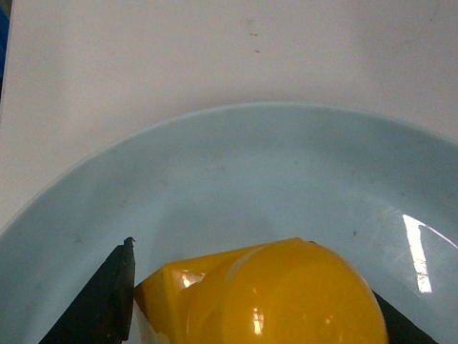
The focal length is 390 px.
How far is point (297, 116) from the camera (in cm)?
11.8
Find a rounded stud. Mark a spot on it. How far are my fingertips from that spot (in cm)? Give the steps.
Where the fingertips would meet: at (210, 263), depth ≈ 10.0 cm
Rounded stud: at (274, 320), depth ≈ 6.0 cm
Forward = object depth - fingertip depth = 6.0 - 10.0 = -4.0 cm
Right of the fingertips ≈ 0.7 cm
Down from the fingertips ≈ 0.0 cm
Total distance = sqrt(forward^2 + right^2 + down^2) = sqrt((-4.0)^2 + 0.7^2 + 0.0^2) = 4.1 cm
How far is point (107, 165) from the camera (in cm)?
11.9
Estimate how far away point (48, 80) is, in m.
0.151
